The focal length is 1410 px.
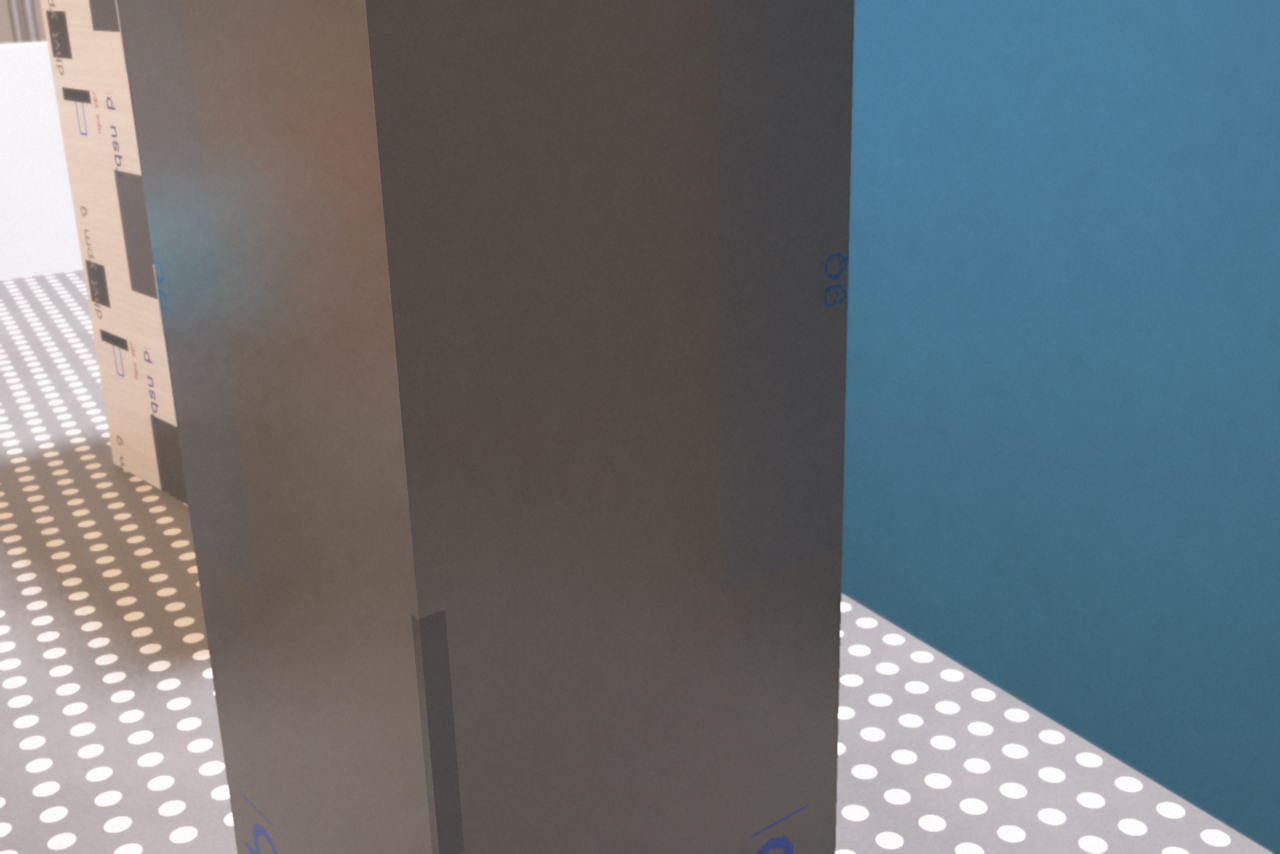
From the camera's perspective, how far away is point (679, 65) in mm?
168

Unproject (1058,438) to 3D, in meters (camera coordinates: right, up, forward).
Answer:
(0.149, -0.004, 0.500)

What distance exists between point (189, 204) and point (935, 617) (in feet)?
1.465

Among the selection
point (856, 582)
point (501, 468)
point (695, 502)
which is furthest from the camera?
point (856, 582)

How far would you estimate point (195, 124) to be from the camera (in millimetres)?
180

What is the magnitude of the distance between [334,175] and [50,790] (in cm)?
19.4

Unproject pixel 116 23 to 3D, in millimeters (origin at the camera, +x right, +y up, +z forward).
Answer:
(-147, 113, 393)

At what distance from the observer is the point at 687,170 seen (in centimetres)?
17.3

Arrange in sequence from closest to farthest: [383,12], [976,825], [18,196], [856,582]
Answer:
[383,12] < [976,825] < [856,582] < [18,196]

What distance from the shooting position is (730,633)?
0.198 metres

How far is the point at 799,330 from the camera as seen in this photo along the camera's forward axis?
19.2 centimetres

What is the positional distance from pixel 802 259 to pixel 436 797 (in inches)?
3.32

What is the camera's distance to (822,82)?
18.4 cm

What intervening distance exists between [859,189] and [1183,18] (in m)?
0.169

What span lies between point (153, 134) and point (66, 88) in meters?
0.270

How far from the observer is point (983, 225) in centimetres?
51.3

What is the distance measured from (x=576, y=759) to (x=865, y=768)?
0.124 m

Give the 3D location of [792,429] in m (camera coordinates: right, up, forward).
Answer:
(0.021, 0.000, 0.196)

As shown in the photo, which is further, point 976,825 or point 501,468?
point 976,825

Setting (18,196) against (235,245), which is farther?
(18,196)

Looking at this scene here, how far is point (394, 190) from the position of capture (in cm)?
14.7

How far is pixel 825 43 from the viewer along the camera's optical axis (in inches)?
7.19
